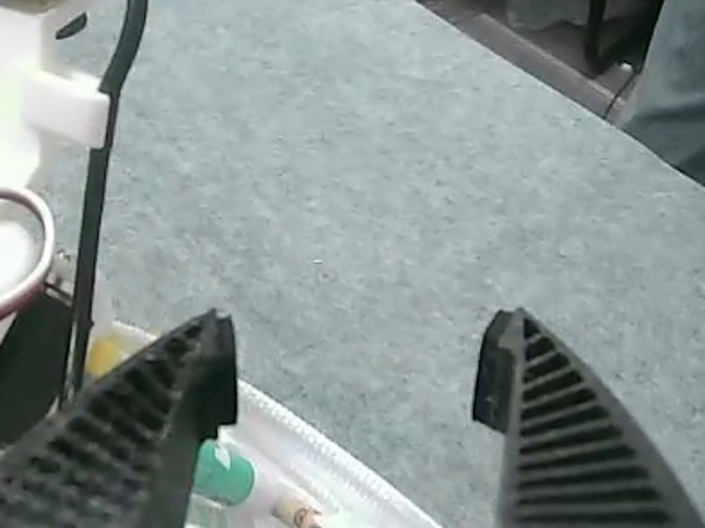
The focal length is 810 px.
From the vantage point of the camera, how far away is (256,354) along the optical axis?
41.5 centimetres

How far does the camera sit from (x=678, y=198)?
1.668ft

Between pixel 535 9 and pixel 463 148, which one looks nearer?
pixel 463 148

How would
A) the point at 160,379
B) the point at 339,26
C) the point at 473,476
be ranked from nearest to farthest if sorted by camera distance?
the point at 160,379
the point at 473,476
the point at 339,26

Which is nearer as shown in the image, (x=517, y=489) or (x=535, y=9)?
(x=517, y=489)

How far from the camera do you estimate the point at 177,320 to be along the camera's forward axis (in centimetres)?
42.3

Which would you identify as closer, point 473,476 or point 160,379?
point 160,379

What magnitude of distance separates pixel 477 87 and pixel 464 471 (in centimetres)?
27.8

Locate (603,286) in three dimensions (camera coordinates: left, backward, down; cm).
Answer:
(-13.8, -46.3, 1.2)

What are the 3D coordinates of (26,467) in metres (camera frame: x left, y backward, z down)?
(0.037, -0.093, 0.023)

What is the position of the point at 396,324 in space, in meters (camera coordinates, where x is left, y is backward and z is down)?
(-0.023, -0.434, 0.031)

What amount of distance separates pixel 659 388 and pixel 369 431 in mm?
149

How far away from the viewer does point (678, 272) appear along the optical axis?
1.553 feet

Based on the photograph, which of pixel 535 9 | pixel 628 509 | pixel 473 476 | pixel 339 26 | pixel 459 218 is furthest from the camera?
pixel 535 9

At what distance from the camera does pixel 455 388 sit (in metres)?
0.41

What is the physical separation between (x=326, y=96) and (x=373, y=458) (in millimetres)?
259

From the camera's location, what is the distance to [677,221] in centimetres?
49.7

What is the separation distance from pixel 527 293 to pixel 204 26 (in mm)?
308

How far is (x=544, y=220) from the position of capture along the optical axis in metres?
0.49

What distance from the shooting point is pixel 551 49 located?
161.3 cm

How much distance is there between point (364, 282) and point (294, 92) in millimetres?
165

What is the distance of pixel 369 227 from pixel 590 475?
1.258ft

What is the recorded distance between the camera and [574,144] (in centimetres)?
53.1
